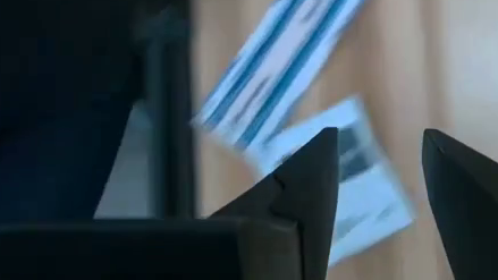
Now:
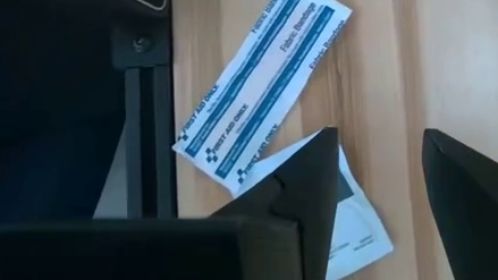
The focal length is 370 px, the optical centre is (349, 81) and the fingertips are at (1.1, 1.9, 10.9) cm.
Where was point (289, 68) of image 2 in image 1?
[311, 42]
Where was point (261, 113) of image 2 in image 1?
[282, 86]
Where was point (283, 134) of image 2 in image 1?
[303, 107]
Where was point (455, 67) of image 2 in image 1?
[475, 42]
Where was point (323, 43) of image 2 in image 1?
[345, 17]
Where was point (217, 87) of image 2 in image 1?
[238, 60]
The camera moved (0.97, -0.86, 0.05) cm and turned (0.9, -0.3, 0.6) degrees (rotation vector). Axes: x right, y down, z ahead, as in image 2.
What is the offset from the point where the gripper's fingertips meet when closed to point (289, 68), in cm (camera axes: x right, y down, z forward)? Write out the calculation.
In image 1: (311, 42)
Lens distortion: small
Corrected for the turn = (311, 42) rotated by (-0.9, 0.3, -0.6) degrees = (313, 48)
Disparity in x = 313 - 289 = 24 px
Pixels from centre = 313 - 349 = -36 px
Depth = (focal length * move right - pixels from centre * move ahead) / disparity = (370 * 0.97 - (-36) * 0.05) / 24 = (358.9 - (-1.8)) / 24 = 360.7 / 24 = 15.0 cm
Right of the camera = (x - centre x) * depth / focal length = (289 - 349) * 15.0 / 370 = -2.4 cm
Down from the camera = (y - centre y) * depth / focal length = (68 - 81) * 15.0 / 370 = -0.5 cm
Offset = (right, down, depth) - fingertips = (-2.4, -0.5, 15.0) - (1.1, 1.9, 10.9) = (-3.5, -2.4, 4.1) cm
Between the fingers? no
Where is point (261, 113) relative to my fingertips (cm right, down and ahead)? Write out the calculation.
In image 1: (282, 86)
Lens distortion: small
Corrected for the turn = (282, 86) rotated by (-0.9, 0.3, -0.6) degrees = (284, 92)
Disparity in x = 284 - 261 = 23 px
Pixels from centre = 284 - 349 = -65 px
Depth = (focal length * move right - pixels from centre * move ahead) / disparity = (370 * 0.97 - (-65) * 0.05) / 23 = (358.9 - (-3.25)) / 23 = 362.15 / 23 = 15.7 cm
Right of the camera = (x - centre x) * depth / focal length = (261 - 349) * 15.7 / 370 = -3.7 cm
Down from the camera = (y - centre y) * depth / focal length = (113 - 81) * 15.7 / 370 = 1.4 cm
Offset = (right, down, depth) - fingertips = (-3.7, 1.4, 15.7) - (1.1, 1.9, 10.9) = (-4.8, -0.5, 4.8) cm
Between the fingers? no
